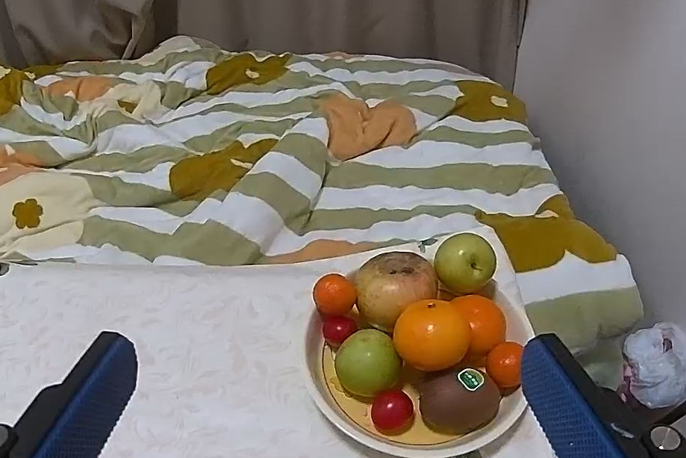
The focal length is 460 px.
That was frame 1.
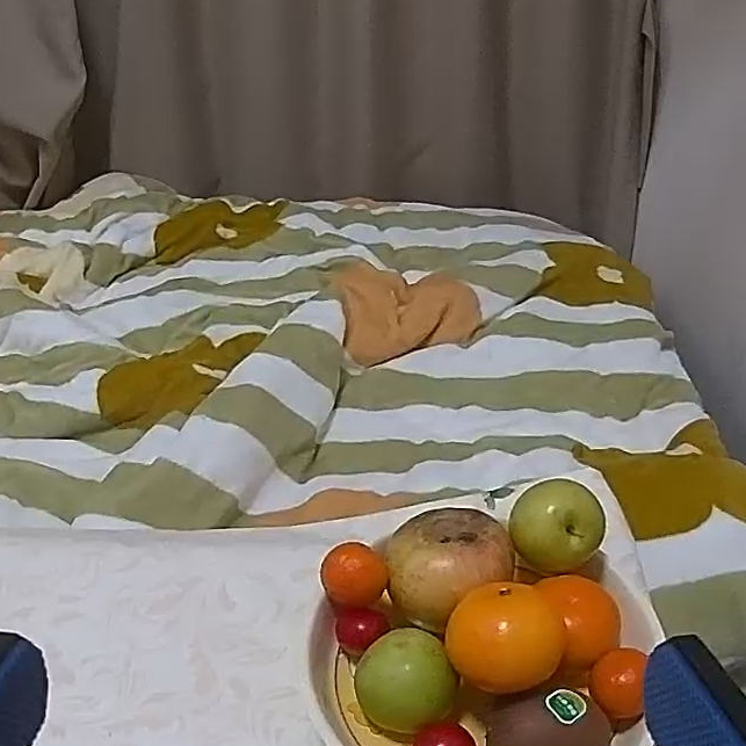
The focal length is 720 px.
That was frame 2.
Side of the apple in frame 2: right.
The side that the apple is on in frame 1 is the right.
